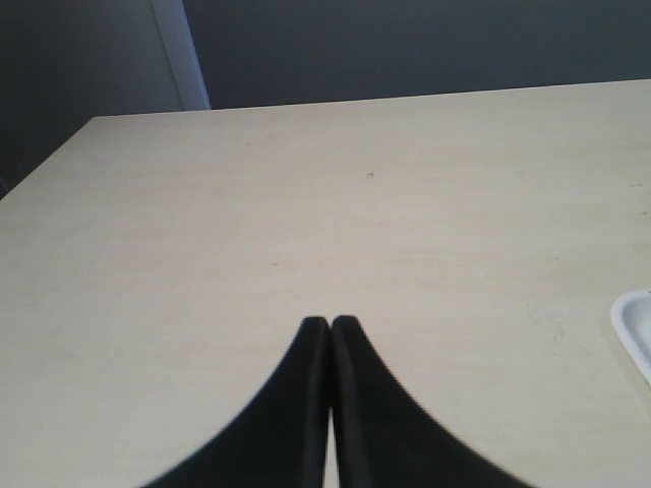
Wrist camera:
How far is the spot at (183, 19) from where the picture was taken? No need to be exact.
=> Approximately 86 cm
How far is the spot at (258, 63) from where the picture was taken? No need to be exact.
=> Approximately 90 cm
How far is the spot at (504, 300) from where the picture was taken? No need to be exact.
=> Approximately 35 cm
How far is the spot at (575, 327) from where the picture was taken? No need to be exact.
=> Approximately 33 cm
